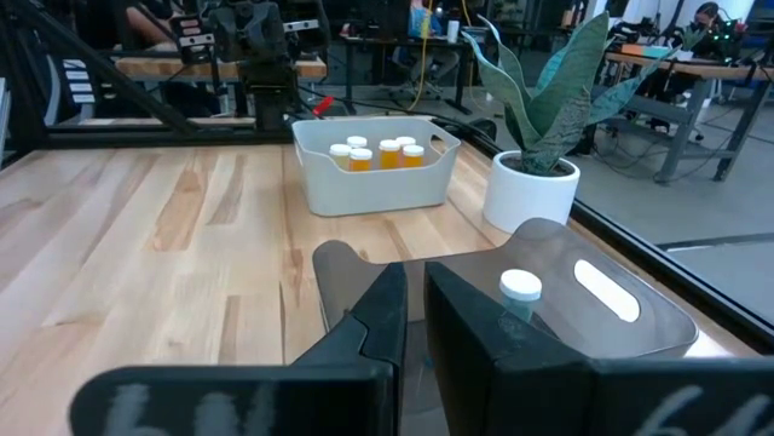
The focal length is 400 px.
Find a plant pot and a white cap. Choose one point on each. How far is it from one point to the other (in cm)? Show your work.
Plant pot: pixel (525, 195), depth ≈ 42.7 cm
White cap: pixel (520, 284), depth ≈ 25.8 cm
Offset in the image plane ≈ 9.2 cm
Depth offset = 42.7 - 25.8 = 16.9 cm
Distance = √(offset in the image plane² + depth offset²) = √(9.2² + 16.9²) = 19.2 cm
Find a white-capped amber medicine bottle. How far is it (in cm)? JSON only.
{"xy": [360, 155], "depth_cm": 48.0}
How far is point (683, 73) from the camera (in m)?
2.752
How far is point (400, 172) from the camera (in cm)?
46.0
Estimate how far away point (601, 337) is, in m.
0.268
